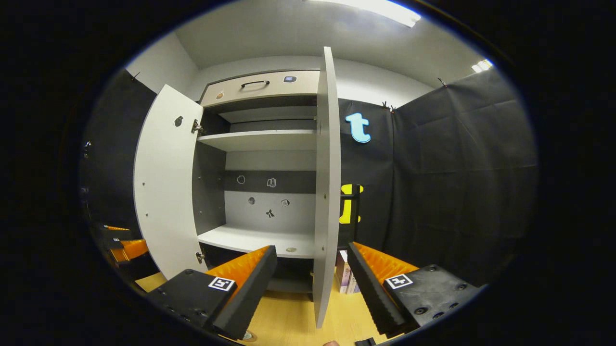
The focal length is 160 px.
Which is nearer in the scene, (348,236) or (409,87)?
(348,236)

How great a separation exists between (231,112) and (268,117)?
0.19 meters

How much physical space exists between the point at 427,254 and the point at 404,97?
1887 millimetres

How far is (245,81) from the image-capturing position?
18.47 inches

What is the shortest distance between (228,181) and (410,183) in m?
1.21

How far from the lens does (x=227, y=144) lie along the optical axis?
0.59m

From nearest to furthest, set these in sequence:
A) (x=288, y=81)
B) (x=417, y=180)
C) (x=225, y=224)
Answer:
(x=288, y=81), (x=225, y=224), (x=417, y=180)

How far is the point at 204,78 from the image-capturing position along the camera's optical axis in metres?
1.28

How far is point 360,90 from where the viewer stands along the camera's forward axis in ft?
4.35

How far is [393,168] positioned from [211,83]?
4.658 ft

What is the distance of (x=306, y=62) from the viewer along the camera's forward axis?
1.47 m

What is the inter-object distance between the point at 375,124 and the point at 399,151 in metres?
0.34

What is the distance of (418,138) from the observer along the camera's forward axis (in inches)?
36.25

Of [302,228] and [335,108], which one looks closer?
[335,108]

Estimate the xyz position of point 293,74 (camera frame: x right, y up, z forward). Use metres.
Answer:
(-0.063, 0.454, 0.480)

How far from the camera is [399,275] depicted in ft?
0.21

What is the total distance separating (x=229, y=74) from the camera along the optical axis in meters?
1.34

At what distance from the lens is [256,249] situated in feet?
1.55

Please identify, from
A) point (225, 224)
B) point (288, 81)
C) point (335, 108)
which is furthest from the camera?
point (225, 224)

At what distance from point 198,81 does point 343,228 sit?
2.59m

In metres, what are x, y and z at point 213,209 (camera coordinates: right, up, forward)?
(-0.453, -0.178, 0.620)

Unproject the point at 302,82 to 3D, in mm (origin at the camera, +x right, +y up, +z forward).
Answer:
(-24, 398, 476)
